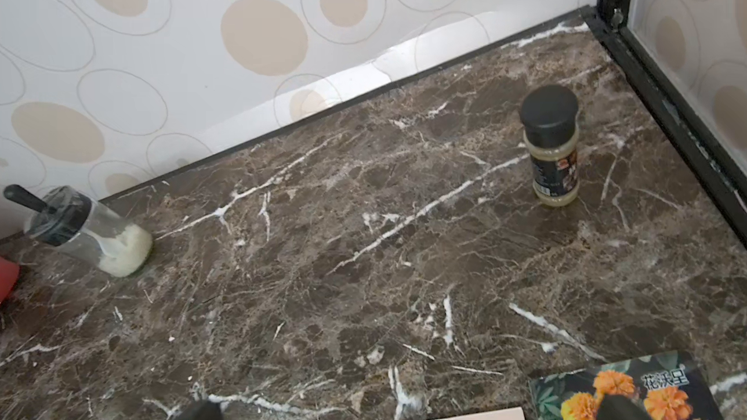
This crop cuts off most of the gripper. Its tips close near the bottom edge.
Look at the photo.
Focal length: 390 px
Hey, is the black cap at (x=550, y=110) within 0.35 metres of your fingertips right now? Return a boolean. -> true
